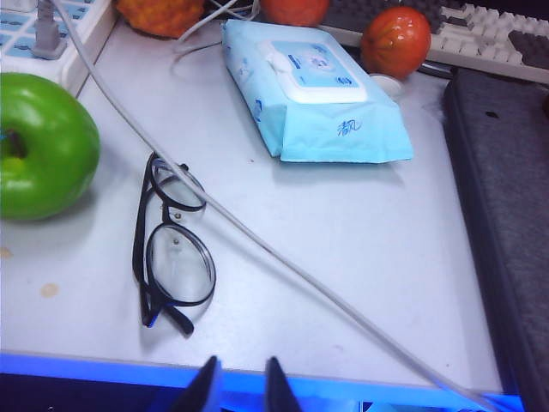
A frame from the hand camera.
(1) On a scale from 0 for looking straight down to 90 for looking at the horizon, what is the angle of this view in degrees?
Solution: Approximately 45°.
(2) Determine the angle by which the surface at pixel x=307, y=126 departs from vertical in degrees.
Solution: Approximately 58°.
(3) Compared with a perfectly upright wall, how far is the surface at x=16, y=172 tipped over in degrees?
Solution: Approximately 61°.
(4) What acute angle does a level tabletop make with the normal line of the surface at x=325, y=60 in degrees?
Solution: Approximately 88°.
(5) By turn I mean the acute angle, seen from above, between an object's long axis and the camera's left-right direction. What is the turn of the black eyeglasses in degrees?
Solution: Approximately 77°.
